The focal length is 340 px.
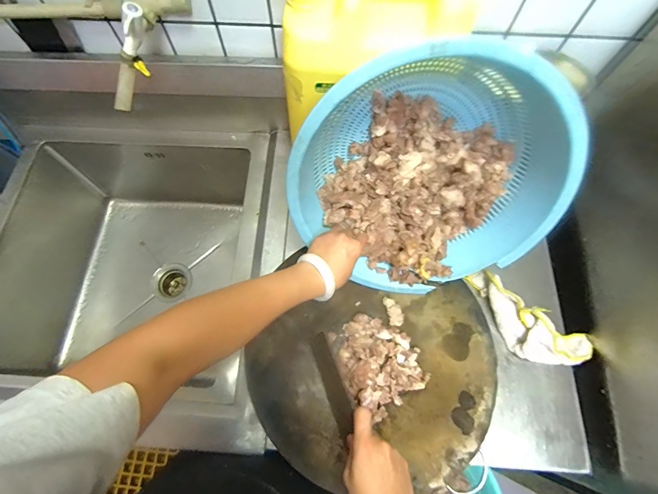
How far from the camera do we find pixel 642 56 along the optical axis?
20.82 inches

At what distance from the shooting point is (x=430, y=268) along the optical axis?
561 mm

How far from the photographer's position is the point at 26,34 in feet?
1.961

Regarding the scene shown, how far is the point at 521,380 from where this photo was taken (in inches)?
23.04

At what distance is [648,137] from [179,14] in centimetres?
75.7

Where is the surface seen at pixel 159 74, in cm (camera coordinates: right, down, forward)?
(-32.5, -33.0, 62.5)

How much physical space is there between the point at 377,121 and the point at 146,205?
31.99 inches

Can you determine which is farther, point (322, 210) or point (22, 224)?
point (22, 224)

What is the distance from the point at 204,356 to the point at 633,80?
722 millimetres

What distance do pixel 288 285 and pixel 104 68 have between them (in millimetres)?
632

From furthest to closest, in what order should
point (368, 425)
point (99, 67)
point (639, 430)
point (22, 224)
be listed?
point (22, 224)
point (99, 67)
point (639, 430)
point (368, 425)

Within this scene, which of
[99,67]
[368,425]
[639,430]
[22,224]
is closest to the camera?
[368,425]

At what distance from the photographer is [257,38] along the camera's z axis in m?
0.609

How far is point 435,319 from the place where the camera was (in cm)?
57.8

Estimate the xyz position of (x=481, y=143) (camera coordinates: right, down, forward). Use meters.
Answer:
(0.227, -0.156, 0.515)

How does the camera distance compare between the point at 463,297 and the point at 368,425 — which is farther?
the point at 463,297

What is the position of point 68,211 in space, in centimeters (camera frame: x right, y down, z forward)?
(-74.6, -10.2, 93.0)

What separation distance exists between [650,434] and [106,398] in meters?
0.667

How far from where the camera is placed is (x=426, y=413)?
53.1 centimetres

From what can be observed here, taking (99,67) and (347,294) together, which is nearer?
(347,294)

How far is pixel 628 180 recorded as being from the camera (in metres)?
0.541

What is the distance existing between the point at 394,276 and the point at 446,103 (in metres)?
0.279

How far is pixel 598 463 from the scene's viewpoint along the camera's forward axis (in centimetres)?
55.8
